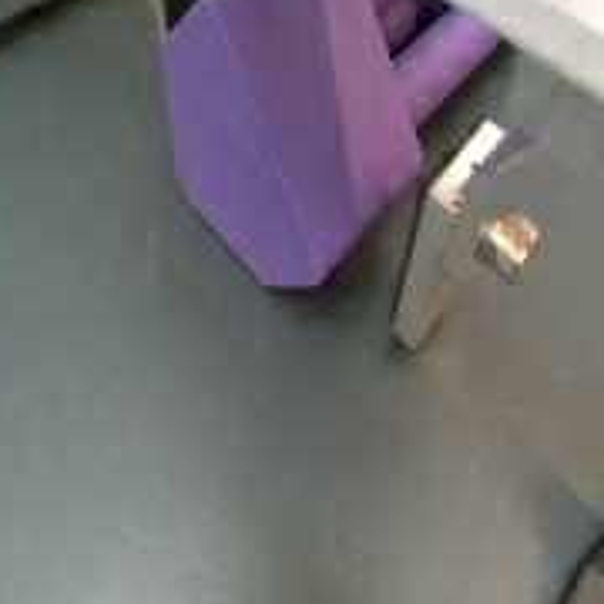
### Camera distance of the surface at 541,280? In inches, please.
5.8 inches

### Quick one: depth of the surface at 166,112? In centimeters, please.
16.9 centimeters

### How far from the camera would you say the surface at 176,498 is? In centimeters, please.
11.7 centimeters

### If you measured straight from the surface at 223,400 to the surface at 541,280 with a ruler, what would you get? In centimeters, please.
9.1 centimeters

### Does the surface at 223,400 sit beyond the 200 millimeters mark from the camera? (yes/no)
No

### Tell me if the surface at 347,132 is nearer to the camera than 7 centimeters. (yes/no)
No

